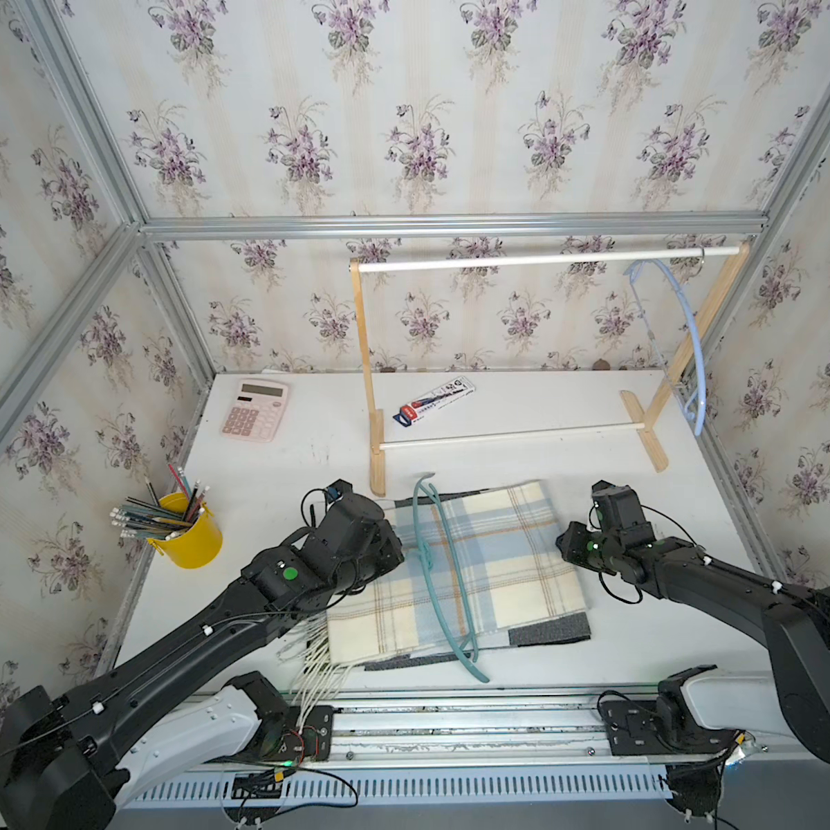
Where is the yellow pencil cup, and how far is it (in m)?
(198, 547), 0.868 m
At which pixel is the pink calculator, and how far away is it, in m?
(254, 411), 1.131 m
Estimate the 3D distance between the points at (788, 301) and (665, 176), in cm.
33.2
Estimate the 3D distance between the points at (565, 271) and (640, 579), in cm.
68.0
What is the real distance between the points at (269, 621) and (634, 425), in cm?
89.1
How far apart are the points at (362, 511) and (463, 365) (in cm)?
72.5
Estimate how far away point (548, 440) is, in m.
1.114
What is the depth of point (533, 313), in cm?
116.8
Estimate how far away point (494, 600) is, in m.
0.856
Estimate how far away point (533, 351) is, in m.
1.237
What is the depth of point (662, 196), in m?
0.958
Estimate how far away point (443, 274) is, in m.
1.087
